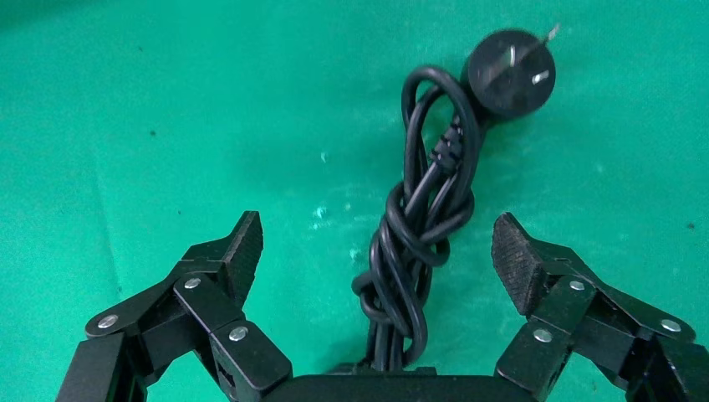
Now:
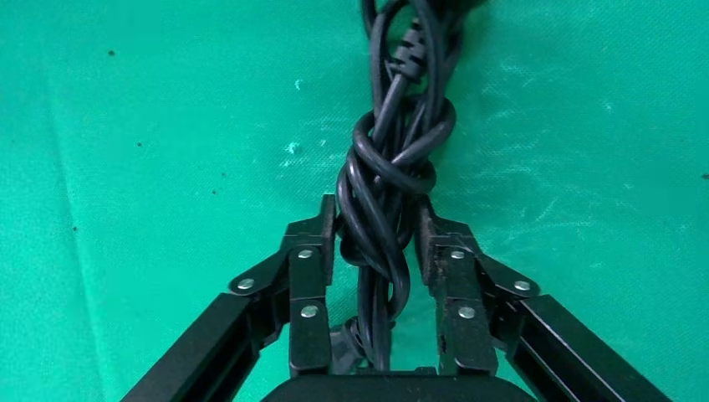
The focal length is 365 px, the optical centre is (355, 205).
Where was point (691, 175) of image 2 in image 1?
[678, 225]
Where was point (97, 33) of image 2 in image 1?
[139, 116]
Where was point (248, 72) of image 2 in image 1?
[278, 147]
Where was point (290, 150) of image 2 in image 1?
[318, 214]
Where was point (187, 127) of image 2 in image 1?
[223, 196]
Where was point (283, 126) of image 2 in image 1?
[311, 192]
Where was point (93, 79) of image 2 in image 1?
[135, 155]
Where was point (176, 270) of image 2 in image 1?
hidden
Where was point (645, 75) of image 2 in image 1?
[630, 141]
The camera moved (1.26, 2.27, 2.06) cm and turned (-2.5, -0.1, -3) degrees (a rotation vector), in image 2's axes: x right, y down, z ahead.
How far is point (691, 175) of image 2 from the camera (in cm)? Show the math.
In image 1: (678, 225)
Lens distortion: small
Corrected for the turn = (678, 225) rotated by (2.5, 0.1, 3) degrees = (677, 226)
Parallax in y = 226 - 175 = 51 px
Pixels from centre = 226 - 205 = 21 px
Depth = (focal length * move down - pixels from centre * move ahead) / parallax = (365 * 2.27 - 21 * 2.06) / 51 = (828.55 - 43.26) / 51 = 785.29 / 51 = 15.4 cm
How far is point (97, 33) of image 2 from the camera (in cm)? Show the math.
In image 1: (139, 116)
Lens distortion: small
Corrected for the turn = (139, 116) rotated by (2.5, 0.1, 3) degrees = (143, 88)
Parallax in y = 88 - 33 = 55 px
Pixels from centre = 88 - 205 = -117 px
Depth = (focal length * move down - pixels from centre * move ahead) / parallax = (365 * 2.27 - (-117) * 2.06) / 55 = (828.55 - (-241.02)) / 55 = 1069.57 / 55 = 19.4 cm
